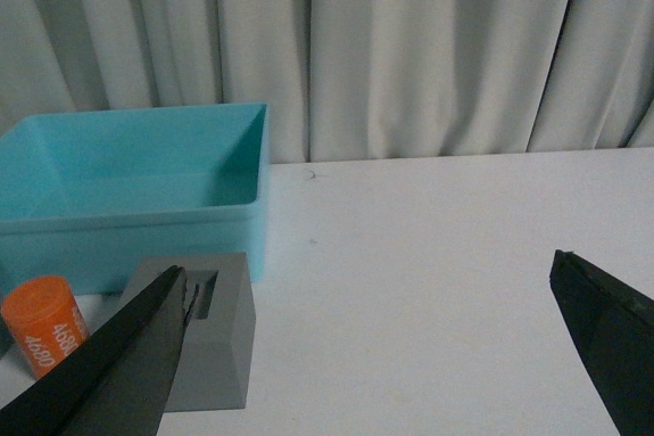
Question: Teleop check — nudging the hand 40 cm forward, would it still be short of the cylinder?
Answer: No.

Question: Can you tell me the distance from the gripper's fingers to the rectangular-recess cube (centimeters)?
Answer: 24 cm.

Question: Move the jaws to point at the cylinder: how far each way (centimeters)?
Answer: 21 cm left; 20 cm down.

